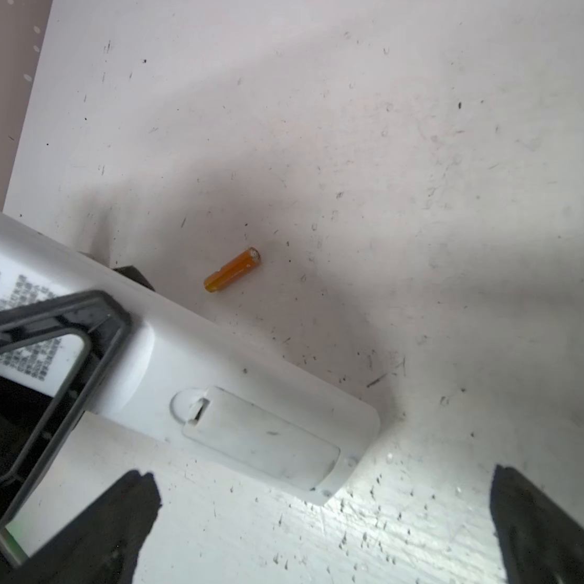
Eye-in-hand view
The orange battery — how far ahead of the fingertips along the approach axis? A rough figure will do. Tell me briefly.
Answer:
That'd be 14 cm.
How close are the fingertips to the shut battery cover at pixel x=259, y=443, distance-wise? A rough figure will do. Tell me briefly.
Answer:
The gap is 5 cm.
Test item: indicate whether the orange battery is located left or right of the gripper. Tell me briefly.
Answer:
Left for the orange battery.
